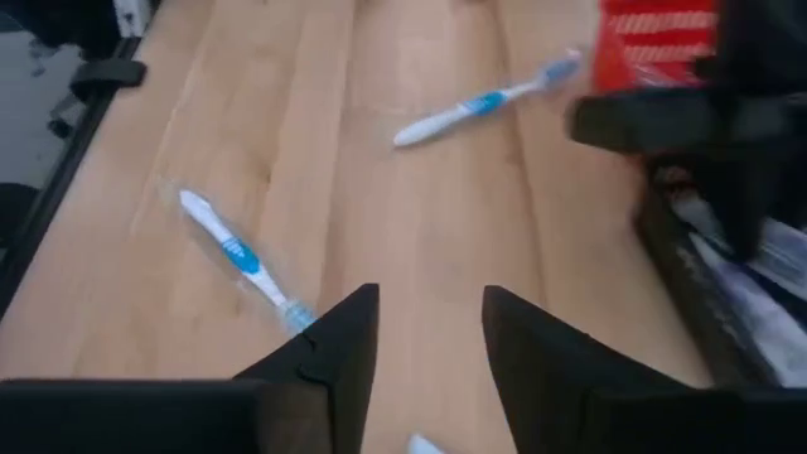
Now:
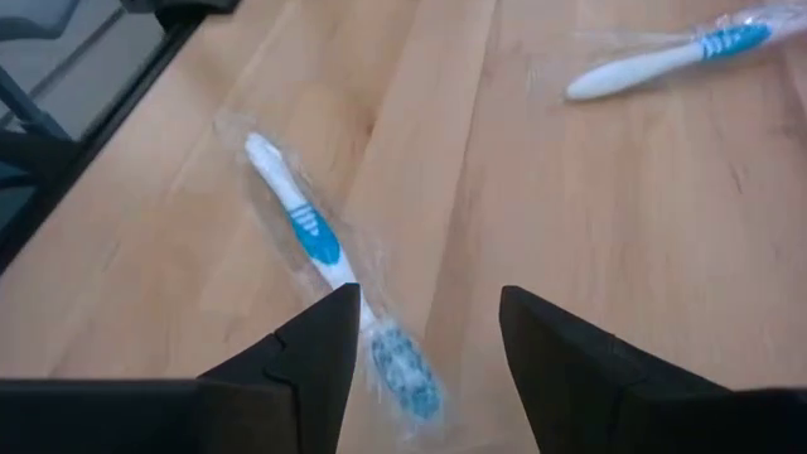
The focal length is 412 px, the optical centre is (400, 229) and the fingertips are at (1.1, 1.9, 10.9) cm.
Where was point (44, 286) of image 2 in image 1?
[44, 318]
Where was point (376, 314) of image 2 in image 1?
[286, 297]
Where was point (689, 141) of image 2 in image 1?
[463, 169]
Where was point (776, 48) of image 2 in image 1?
[512, 105]
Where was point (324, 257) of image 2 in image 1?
[250, 269]
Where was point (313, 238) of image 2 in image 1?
[241, 258]
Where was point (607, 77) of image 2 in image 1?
[416, 129]
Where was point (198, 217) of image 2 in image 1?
[155, 255]
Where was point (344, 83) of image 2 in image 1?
[244, 145]
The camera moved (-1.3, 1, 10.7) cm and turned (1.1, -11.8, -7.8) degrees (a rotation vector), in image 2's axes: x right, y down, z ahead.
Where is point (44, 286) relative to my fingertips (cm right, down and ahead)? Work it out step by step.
In image 1: (44, 318)
Lens distortion: small
Without the rotation = (44, 318) rotated by (-1.1, 11.8, 7.8) degrees = (163, 276)
Shift in x = 163 − 44 = 119 px
Pixels from centre = 163 − 400 = -237 px
Depth = (focal length × move right − pixels from centre × move ahead) / shift = (412 × (-1.3) − (-237) × 10.7) / 119 = (-535.6 − (-2535.9)) / 119 = 2000.3 / 119 = 16.8 cm
Right of the camera ≈ -14.7 cm
Down from the camera ≈ 2.4 cm
From the fingertips = (right, down, depth) − fingertips = (-14.7, 2.4, 16.8) − (1.1, 1.9, 10.9) = (-15.8, 0.5, 5.9) cm
Between the fingers? no
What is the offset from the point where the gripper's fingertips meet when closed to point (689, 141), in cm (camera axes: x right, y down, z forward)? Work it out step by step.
In image 1: (463, 169)
Lens distortion: small
Without the rotation = (463, 169) rotated by (-1.1, 11.8, 7.8) degrees = (561, 189)
Shift in x = 561 − 689 = -128 px
Pixels from centre = 561 − 400 = 161 px
Depth = (focal length × move right − pixels from centre × move ahead) / shift = (412 × (-1.3) − 161 × 10.7) / (-128) = (-535.6 − 1722.7) / (-128) = -2258.3 / (-128) = 17.6 cm
Right of the camera ≈ 12.5 cm
Down from the camera ≈ -3.8 cm
From the fingertips = (right, down, depth) − fingertips = (12.5, -3.8, 17.6) − (1.1, 1.9, 10.9) = (11.4, -5.7, 6.7) cm
Between the fingers? no
